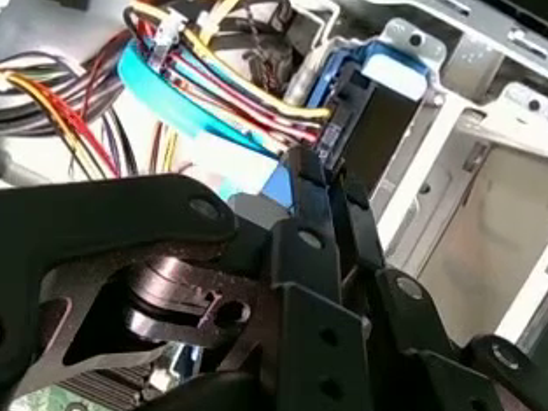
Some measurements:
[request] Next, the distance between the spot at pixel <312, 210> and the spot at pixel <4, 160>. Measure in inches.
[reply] distance from the spot at pixel <312, 210> to the spot at pixel <4, 160> is roughly 9.7 in
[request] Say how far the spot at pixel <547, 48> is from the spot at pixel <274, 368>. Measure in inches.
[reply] The distance from the spot at pixel <547, 48> to the spot at pixel <274, 368> is 4.9 in.
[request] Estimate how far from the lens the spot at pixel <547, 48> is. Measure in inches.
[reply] The distance from the camera to the spot at pixel <547, 48> is 6.7 in.
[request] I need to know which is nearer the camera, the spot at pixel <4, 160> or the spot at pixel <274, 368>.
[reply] Between the spot at pixel <4, 160> and the spot at pixel <274, 368>, the lens is nearest to the spot at pixel <274, 368>.
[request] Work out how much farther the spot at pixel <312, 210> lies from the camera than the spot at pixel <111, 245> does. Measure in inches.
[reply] The depth offset of the spot at pixel <312, 210> relative to the spot at pixel <111, 245> is 1.7 in.
